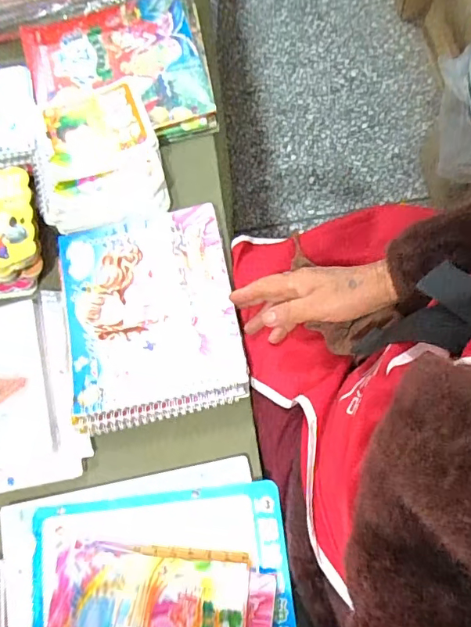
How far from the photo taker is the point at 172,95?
2.046ft

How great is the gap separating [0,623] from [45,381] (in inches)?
9.31

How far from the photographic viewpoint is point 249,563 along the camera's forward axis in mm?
440

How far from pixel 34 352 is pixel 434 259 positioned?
416mm

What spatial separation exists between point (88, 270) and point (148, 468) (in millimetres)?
234

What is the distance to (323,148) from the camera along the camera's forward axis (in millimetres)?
1211

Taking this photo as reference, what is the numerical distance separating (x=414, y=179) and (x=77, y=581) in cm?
109.3

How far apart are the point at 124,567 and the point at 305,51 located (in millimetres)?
1291

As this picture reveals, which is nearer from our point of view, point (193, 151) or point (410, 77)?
point (193, 151)

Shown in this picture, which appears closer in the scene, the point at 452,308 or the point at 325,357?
the point at 452,308

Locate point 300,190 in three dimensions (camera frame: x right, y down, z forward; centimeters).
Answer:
(16.1, -29.8, 118.3)

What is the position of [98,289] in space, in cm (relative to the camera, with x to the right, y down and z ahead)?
(-15.4, -2.6, 54.4)

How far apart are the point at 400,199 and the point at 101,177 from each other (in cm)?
81.5

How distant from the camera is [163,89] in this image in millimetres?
627

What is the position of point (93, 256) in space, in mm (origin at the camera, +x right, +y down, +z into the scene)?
(-164, -64, 557)

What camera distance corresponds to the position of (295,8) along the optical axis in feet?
4.346

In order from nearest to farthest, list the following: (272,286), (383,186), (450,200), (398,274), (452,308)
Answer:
(452,308) < (398,274) < (272,286) < (450,200) < (383,186)

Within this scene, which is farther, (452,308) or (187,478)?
(187,478)

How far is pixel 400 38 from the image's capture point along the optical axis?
1277 millimetres

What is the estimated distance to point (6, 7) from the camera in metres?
0.666

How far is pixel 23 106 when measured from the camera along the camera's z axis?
2.037 ft

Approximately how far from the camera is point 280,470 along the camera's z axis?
0.465 metres

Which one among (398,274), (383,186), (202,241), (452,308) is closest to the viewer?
(452,308)
